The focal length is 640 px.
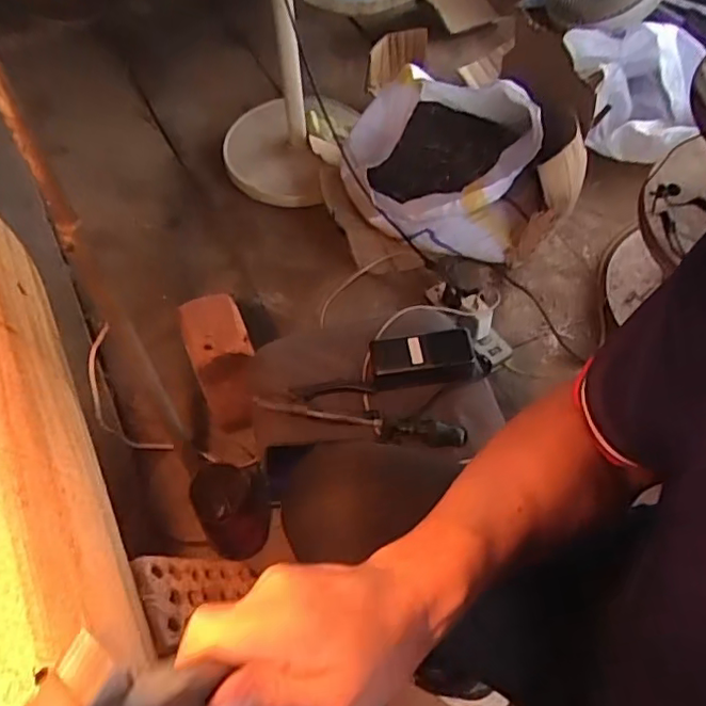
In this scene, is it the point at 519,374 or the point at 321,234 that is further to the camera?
the point at 321,234

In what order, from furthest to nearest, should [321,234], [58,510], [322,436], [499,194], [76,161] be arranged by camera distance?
[76,161]
[321,234]
[499,194]
[322,436]
[58,510]

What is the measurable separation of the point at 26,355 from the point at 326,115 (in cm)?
96.0

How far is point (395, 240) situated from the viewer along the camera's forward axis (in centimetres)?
121.2

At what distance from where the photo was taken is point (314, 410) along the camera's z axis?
2.619 feet

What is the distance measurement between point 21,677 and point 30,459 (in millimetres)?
165

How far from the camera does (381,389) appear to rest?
2.700 ft

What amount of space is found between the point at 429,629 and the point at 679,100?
1.331 metres

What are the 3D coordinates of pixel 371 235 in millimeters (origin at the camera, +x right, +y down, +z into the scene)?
(35, -223, 1211)

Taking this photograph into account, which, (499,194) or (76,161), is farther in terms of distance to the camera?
(76,161)

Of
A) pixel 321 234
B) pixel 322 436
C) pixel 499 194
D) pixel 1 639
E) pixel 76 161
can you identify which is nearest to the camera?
pixel 1 639

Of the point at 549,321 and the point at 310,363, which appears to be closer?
the point at 310,363

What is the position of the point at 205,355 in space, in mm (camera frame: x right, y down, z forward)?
(-204, 4, 888)

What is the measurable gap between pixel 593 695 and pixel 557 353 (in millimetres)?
720

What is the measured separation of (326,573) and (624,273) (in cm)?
102.0

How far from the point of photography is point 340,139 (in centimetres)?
134.2

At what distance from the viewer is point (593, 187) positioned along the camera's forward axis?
49.24 inches

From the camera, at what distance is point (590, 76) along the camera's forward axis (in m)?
1.279

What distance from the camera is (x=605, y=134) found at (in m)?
1.287

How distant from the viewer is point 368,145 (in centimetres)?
120.9

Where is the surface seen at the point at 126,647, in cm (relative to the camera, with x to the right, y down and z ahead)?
(-15.8, 20.6, 44.8)

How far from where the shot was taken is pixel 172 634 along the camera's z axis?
685mm

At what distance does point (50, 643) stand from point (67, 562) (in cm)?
6.7
